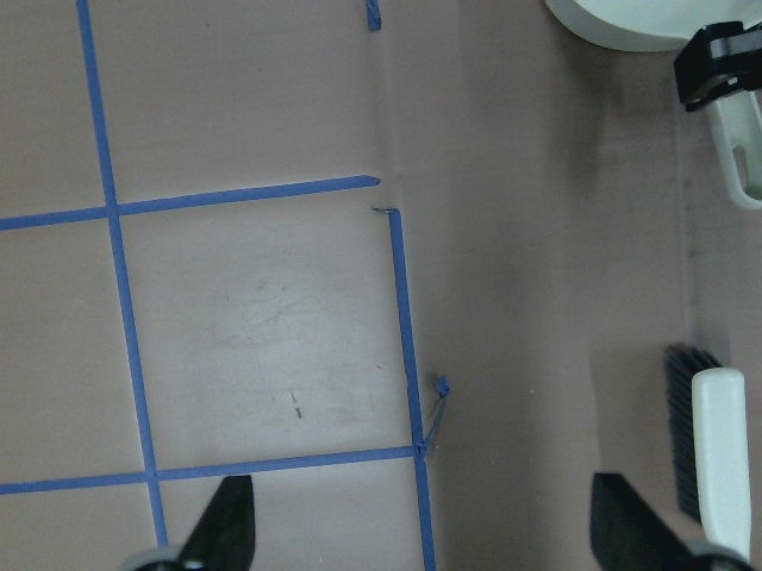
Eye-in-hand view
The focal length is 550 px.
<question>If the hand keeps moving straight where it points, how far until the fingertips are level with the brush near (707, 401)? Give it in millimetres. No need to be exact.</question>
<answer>255 mm</answer>
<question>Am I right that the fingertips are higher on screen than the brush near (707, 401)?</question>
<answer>No</answer>
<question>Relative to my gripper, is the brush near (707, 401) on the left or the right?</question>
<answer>Right</answer>
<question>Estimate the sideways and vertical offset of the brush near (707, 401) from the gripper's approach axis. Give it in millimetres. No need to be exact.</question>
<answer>231 mm right / 58 mm down</answer>
